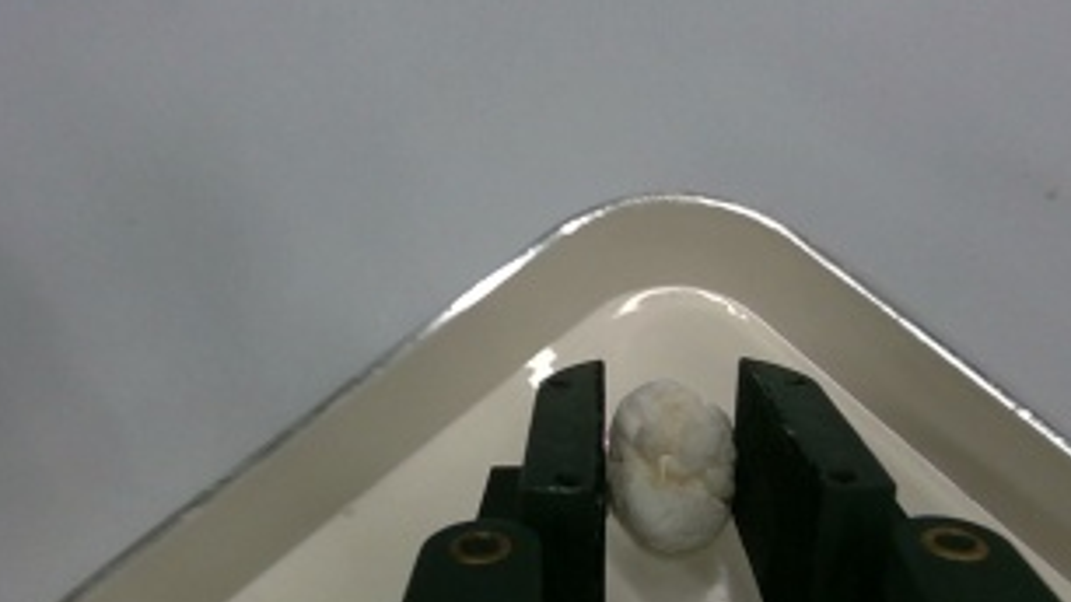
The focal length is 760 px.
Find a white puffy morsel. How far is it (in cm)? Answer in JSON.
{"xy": [666, 432], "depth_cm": 9.3}
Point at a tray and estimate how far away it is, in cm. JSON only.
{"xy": [666, 285], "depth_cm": 14.2}
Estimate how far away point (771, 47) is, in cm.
17.2
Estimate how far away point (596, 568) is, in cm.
7.5
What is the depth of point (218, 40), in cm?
19.6
